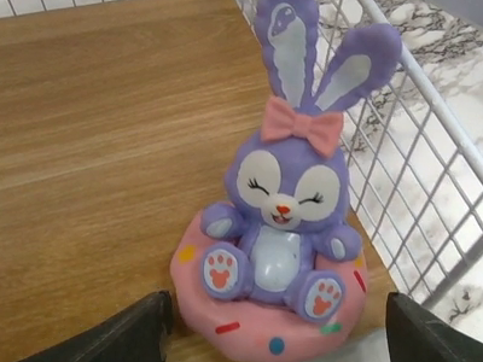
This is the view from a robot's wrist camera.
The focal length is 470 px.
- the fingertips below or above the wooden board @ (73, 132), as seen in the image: below
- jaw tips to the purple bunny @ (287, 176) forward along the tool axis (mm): 14
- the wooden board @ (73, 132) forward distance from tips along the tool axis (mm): 71
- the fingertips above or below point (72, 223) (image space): below
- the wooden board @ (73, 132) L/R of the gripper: left
